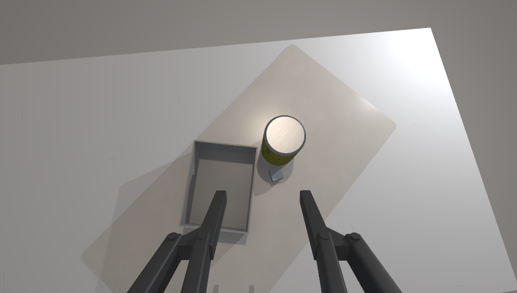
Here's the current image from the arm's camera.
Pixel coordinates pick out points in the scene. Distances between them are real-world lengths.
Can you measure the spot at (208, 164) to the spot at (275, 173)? about 0.14 metres
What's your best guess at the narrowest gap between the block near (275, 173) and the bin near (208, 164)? about 0.03 metres
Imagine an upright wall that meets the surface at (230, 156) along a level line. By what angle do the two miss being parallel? about 90°
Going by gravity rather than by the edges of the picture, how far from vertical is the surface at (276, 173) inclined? about 90°
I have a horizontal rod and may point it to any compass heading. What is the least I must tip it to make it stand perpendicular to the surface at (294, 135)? about 90°
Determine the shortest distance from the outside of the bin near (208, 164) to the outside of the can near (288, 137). about 0.01 metres
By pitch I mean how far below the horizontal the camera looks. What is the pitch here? about 76°
